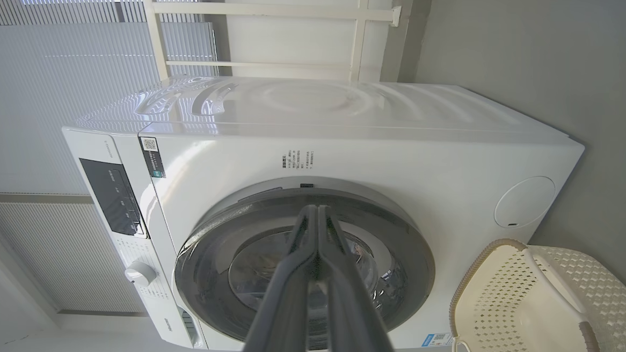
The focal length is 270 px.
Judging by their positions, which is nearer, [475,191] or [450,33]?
[475,191]

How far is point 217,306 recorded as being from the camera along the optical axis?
0.51 meters

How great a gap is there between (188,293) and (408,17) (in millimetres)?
1067

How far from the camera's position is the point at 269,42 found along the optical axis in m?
1.02

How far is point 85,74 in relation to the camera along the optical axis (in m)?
1.00

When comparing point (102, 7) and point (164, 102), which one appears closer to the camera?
point (164, 102)

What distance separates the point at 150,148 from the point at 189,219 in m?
0.14

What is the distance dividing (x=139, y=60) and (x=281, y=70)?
555 millimetres

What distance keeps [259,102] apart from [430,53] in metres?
0.75

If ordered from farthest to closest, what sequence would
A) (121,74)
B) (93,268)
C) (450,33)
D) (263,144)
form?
(93,268)
(121,74)
(450,33)
(263,144)

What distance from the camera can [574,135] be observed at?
1.390ft

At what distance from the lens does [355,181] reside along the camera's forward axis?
0.41m

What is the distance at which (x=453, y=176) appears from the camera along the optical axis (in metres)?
0.41

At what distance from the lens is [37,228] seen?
133.3cm

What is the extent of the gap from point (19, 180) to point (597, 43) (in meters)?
2.08

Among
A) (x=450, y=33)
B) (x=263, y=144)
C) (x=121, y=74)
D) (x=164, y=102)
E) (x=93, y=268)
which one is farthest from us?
(x=93, y=268)

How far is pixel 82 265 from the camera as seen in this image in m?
1.48

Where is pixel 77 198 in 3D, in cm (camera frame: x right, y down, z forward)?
(-116.9, 11.4, 126.3)

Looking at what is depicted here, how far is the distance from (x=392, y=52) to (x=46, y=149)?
5.212 feet

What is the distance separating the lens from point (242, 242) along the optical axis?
0.46 meters

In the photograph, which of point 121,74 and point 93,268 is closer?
point 121,74

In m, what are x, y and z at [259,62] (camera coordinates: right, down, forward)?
(-0.219, -0.462, 1.058)

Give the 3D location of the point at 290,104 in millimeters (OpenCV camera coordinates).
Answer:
(-39, -127, 464)
